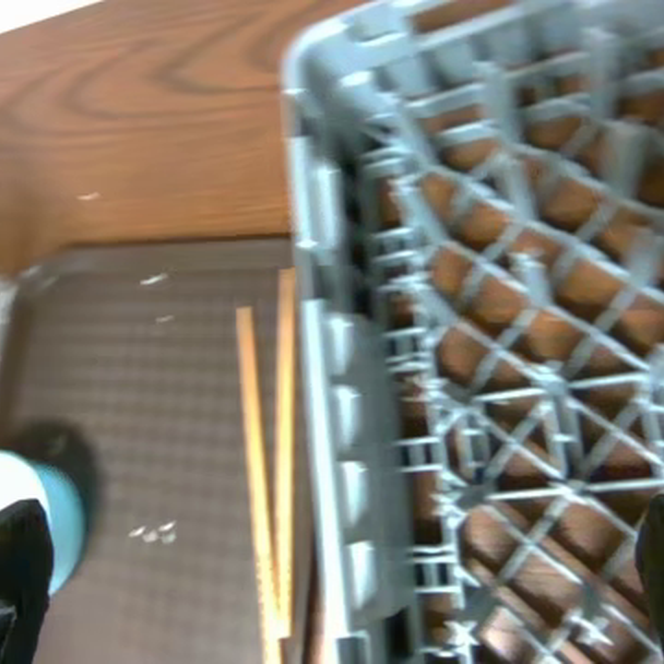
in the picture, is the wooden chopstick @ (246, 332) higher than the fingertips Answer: Yes.
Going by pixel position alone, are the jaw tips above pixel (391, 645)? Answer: Yes.
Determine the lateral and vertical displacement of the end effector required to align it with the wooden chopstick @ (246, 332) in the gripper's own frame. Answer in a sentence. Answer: The in-plane displacement from the gripper axis to the wooden chopstick @ (246, 332) amounts to 0.075 m left and 0.108 m down.
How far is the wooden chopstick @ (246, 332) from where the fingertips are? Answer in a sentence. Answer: The Euclidean distance from the gripper fingertips to the wooden chopstick @ (246, 332) is 0.341 m.
